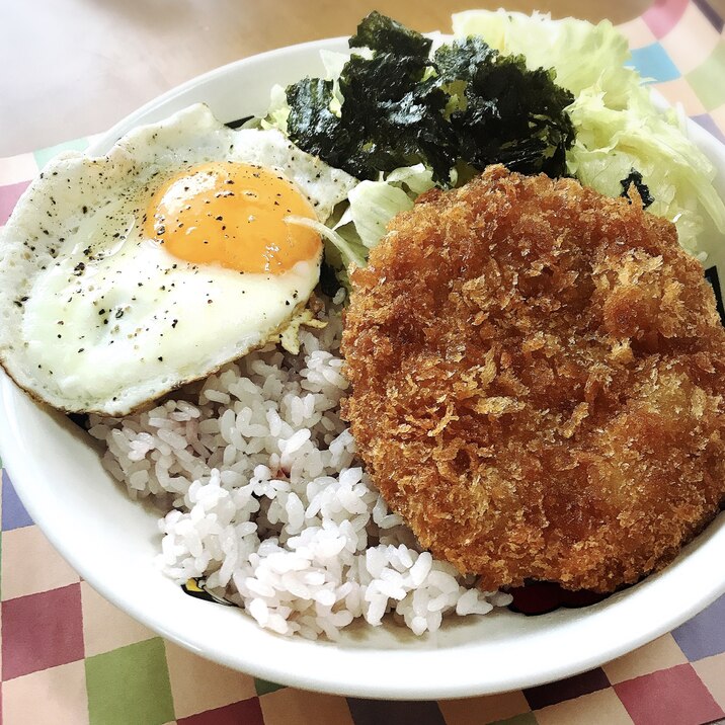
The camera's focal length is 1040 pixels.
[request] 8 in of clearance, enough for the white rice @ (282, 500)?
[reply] Yes
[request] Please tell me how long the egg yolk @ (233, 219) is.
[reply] 1.7 in
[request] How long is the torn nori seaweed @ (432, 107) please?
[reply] 2.9 in
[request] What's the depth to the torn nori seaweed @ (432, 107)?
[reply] 10.6 in
